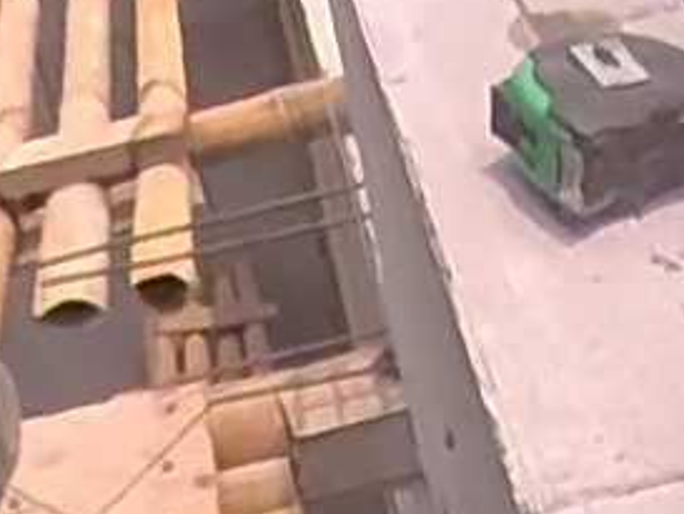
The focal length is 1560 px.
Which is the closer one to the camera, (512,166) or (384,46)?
(512,166)

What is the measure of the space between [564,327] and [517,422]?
0.046 metres

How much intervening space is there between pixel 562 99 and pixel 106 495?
2.184 ft

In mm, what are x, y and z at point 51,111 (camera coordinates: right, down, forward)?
(-356, -179, 1995)

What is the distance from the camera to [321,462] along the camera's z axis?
1.458 meters

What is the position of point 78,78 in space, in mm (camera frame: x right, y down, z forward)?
(-327, -223, 2024)

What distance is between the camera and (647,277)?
1.771 ft

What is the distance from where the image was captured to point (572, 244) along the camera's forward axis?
1.837ft

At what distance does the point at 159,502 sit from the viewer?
44.31 inches

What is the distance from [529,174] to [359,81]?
61.4 cm

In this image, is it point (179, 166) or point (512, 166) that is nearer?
point (512, 166)

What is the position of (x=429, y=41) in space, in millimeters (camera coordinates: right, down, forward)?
(41, -101, 732)

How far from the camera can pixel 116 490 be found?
3.743 ft

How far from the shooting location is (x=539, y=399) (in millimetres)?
494

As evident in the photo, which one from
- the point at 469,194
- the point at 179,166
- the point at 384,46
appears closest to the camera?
the point at 469,194

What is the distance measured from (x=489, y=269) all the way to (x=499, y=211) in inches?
1.67

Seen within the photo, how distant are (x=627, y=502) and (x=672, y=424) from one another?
0.121 feet

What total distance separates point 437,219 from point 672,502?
180 millimetres

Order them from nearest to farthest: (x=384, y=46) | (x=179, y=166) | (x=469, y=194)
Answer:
(x=469, y=194) < (x=384, y=46) < (x=179, y=166)

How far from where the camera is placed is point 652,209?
577 mm

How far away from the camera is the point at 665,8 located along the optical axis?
28.40 inches

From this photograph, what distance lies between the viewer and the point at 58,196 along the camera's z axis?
169.0cm
